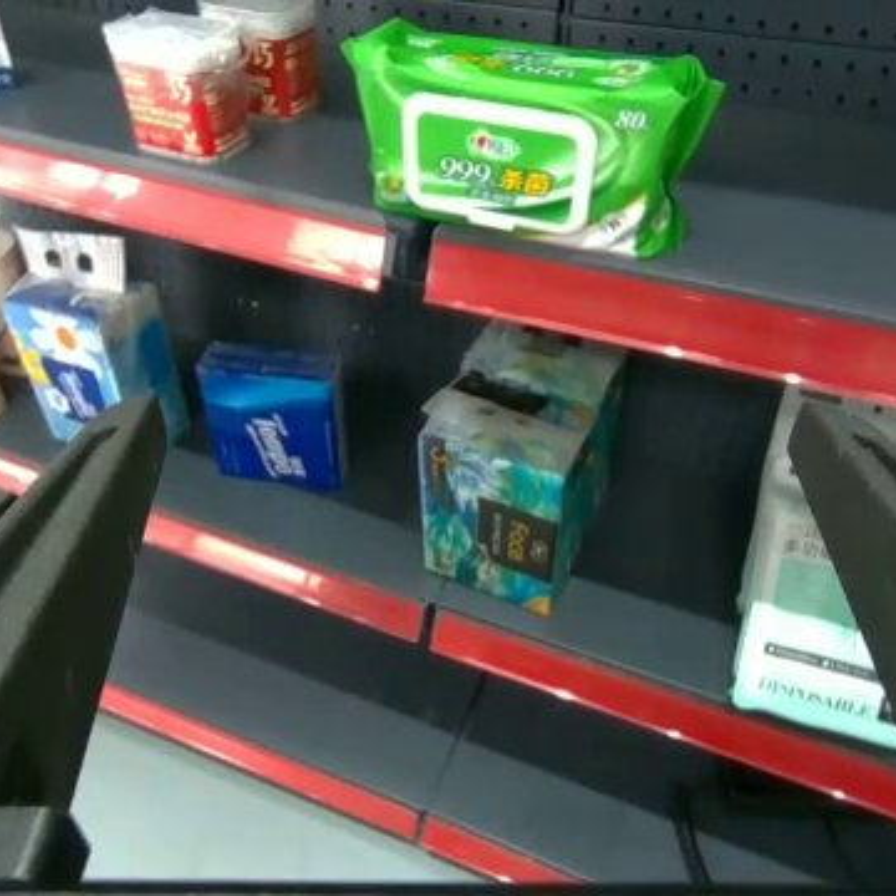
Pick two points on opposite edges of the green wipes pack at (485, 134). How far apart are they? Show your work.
Real size ≈ 18.4 cm
Edge pixels: (367, 119), (686, 160)
Size in pixels = √((686 − 367)² + (160 − 119)²) = 322 px
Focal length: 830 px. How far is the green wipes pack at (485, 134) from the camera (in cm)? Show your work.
Distance from the camera = focal length × real size / size in pixels = 830 × 18.4 / 322 = 47.4 cm
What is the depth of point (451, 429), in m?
0.674
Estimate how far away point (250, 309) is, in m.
1.021
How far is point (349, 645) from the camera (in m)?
1.146
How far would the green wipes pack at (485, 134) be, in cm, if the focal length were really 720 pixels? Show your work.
Distance from the camera = focal length × real size / size in pixels = 720 × 18.4 / 322 = 41.1 cm
